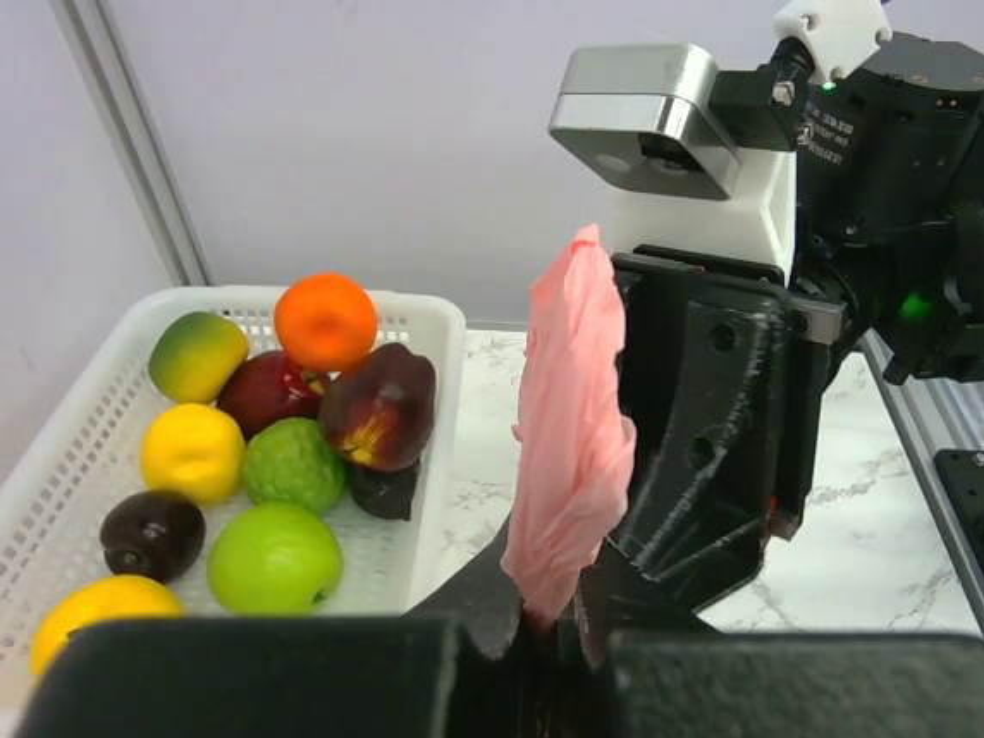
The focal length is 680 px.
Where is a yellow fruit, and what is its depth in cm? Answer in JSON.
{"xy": [193, 448], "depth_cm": 48.3}
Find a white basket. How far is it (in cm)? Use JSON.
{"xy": [78, 468], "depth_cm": 45.0}
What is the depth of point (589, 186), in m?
0.65
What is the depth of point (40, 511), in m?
0.42
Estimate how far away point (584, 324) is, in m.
0.09
